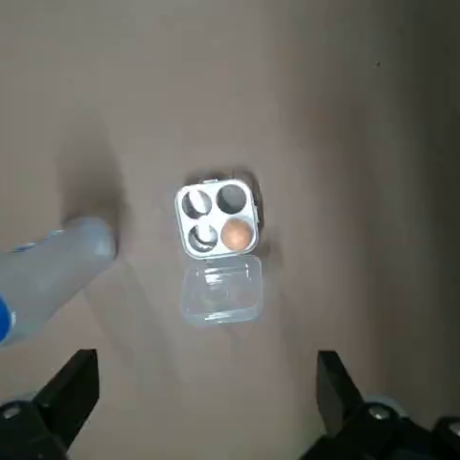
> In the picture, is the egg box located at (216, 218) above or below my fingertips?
Above.
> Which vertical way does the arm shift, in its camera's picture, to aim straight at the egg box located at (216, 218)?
Up.
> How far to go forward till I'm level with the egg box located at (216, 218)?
~35.3 centimetres.
